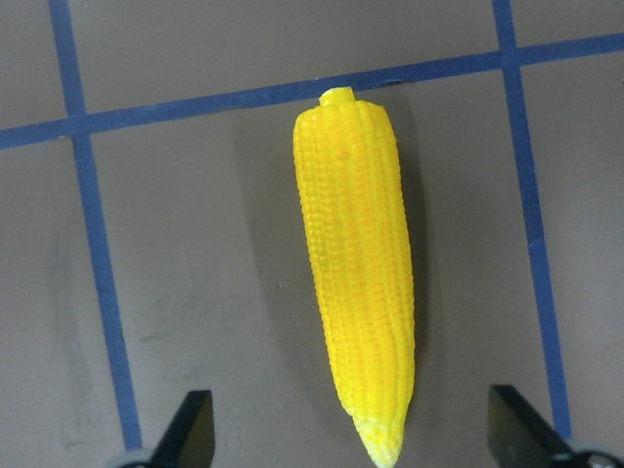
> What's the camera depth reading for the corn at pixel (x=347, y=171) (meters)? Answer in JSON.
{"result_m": 0.197}
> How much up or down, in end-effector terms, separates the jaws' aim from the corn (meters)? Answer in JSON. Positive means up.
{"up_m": 0.082}
